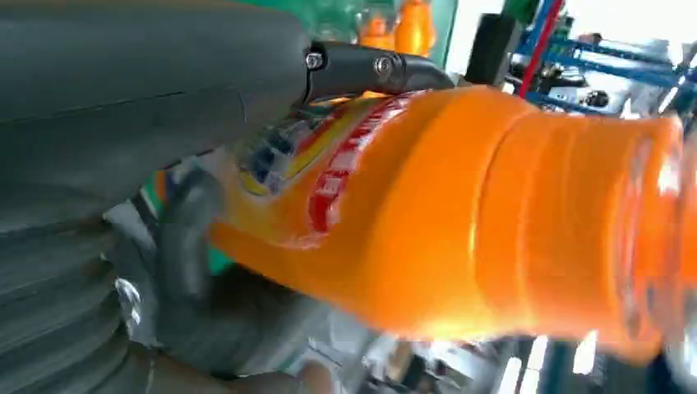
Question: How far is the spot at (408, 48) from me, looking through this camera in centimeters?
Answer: 54.7

